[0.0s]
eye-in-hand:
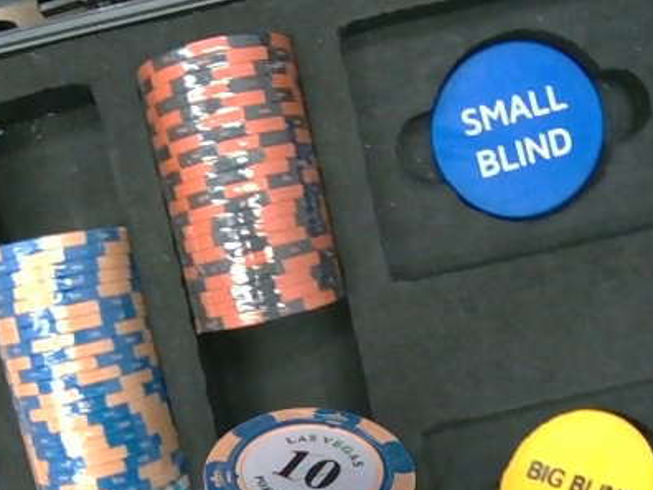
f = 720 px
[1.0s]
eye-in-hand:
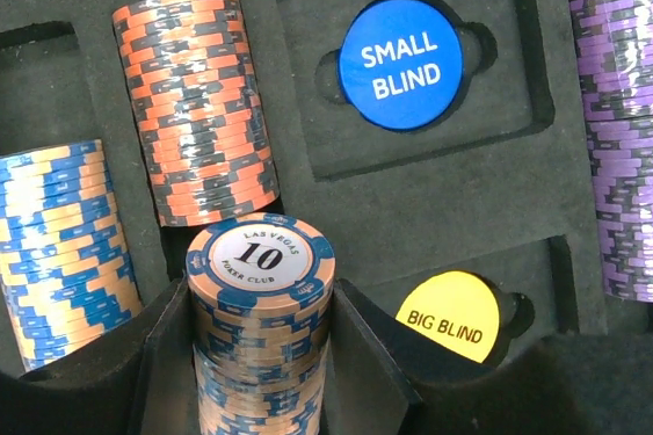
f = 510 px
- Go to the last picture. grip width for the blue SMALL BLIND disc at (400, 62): 0.049 m.
